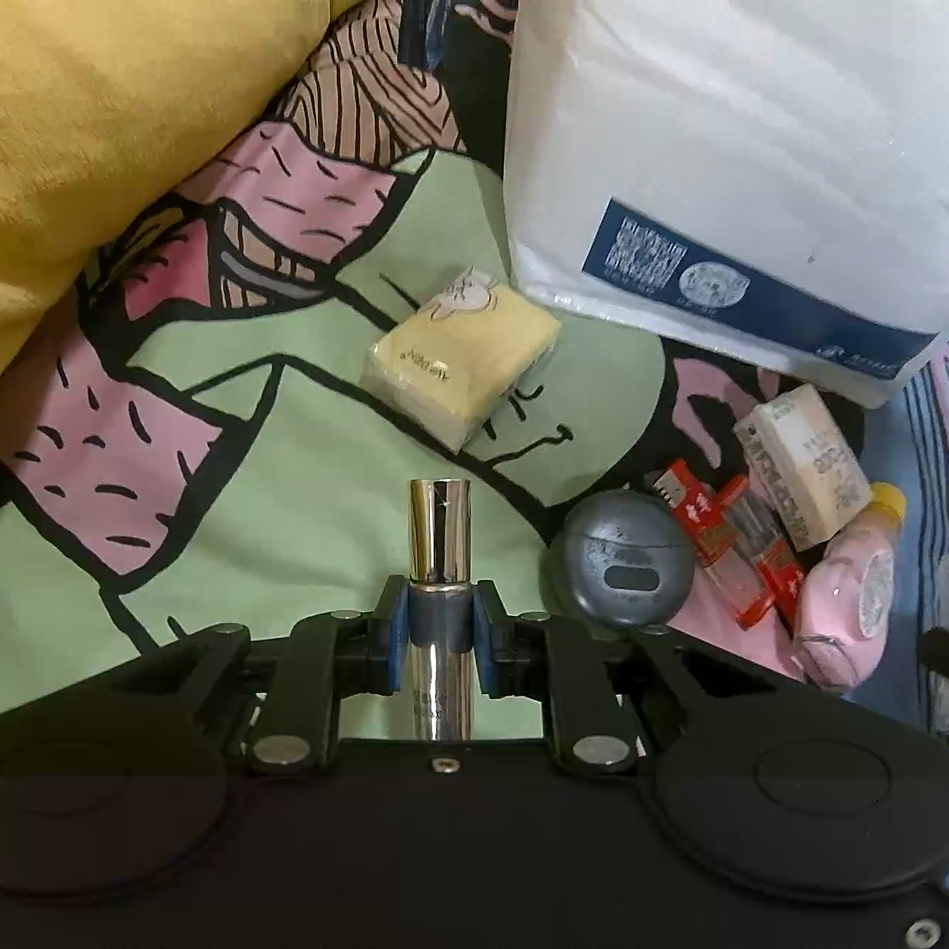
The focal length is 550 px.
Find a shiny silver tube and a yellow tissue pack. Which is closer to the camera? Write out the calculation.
Shiny silver tube: pixel (438, 526), depth ≈ 13.6 cm
Yellow tissue pack: pixel (460, 366), depth ≈ 21.3 cm
Compare the depths: 13.6 < 21.3
Closer to the camera: shiny silver tube
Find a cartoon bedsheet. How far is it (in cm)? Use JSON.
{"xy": [274, 468], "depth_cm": 21.1}
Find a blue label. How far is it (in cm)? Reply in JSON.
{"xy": [777, 310], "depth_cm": 21.5}
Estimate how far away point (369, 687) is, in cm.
9.7
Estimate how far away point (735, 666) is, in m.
0.08
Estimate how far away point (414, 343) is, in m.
0.21
